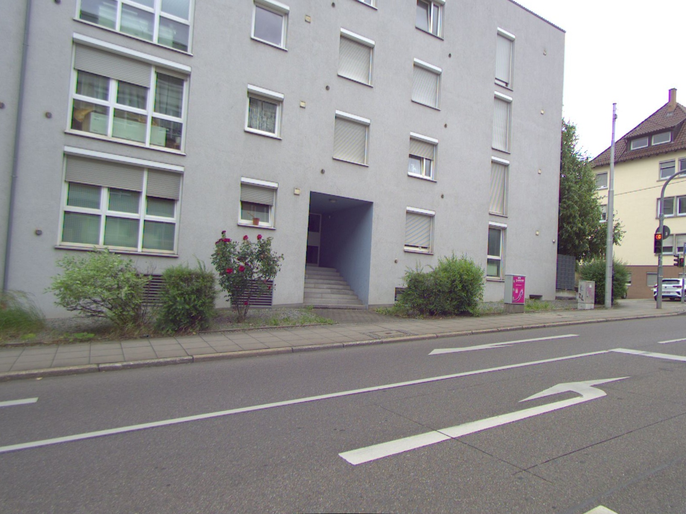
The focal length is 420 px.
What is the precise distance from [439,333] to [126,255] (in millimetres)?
8269

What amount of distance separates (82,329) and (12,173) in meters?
4.35

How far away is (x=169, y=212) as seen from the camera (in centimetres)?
1191

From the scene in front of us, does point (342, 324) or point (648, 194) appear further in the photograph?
point (648, 194)

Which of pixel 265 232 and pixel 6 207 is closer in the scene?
pixel 6 207

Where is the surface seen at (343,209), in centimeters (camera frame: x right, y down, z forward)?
(2, -180, 1665)

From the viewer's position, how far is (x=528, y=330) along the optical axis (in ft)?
35.2

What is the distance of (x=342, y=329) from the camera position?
10056 mm

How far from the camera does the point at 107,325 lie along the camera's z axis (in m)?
9.13

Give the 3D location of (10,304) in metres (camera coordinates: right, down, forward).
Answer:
(-6.87, 0.94, 8.79)

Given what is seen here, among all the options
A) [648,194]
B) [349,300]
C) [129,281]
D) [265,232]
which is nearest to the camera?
[129,281]

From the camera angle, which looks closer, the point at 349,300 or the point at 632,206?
the point at 349,300

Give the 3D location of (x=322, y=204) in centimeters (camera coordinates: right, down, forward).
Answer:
(-82, -200, 1681)

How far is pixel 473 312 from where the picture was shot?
13.5 m

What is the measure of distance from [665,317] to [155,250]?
1626cm

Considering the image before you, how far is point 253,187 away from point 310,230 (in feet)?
18.1

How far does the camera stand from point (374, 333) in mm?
9626

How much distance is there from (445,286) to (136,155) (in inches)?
375

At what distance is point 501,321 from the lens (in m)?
11.8

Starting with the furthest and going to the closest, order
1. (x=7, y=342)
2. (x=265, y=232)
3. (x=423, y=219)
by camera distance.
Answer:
(x=423, y=219) → (x=265, y=232) → (x=7, y=342)

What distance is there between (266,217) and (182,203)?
2521 mm

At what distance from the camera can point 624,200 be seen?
35945 mm

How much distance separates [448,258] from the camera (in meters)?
13.6
